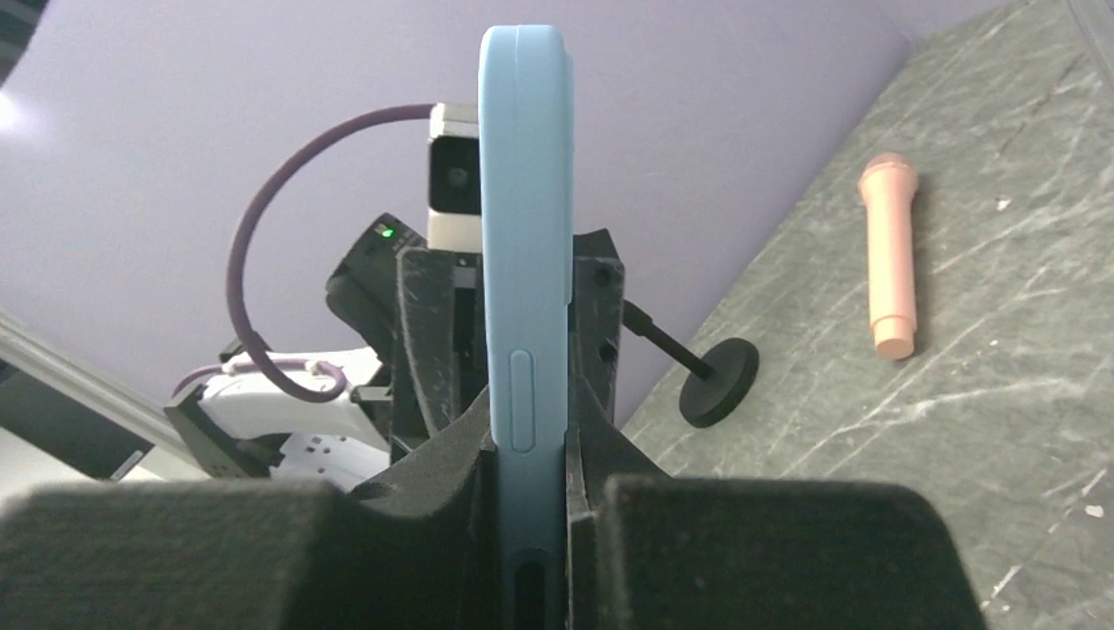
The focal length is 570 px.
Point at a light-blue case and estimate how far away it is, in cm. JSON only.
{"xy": [523, 59], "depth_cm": 7.9}
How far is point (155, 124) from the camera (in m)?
0.690
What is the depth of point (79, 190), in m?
0.694
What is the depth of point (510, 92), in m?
0.080
